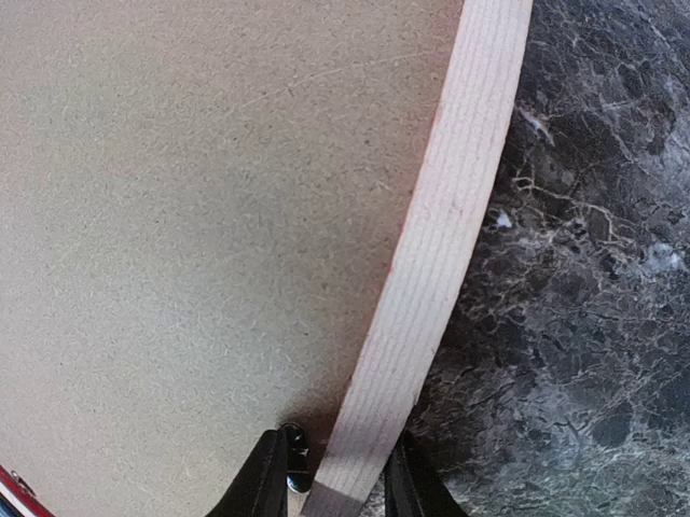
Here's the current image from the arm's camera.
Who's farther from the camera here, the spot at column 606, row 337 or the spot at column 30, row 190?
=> the spot at column 30, row 190
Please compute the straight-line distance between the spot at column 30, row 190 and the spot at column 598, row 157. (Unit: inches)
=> 7.6 inches
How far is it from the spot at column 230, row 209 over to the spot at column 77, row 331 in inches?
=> 3.1 inches
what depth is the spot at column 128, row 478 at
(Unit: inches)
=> 4.5 inches
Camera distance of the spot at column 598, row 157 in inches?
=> 3.2 inches
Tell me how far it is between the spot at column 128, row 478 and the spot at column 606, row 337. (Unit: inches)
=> 6.9 inches
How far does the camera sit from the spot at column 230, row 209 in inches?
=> 3.6 inches
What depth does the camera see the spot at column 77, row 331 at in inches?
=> 4.3 inches
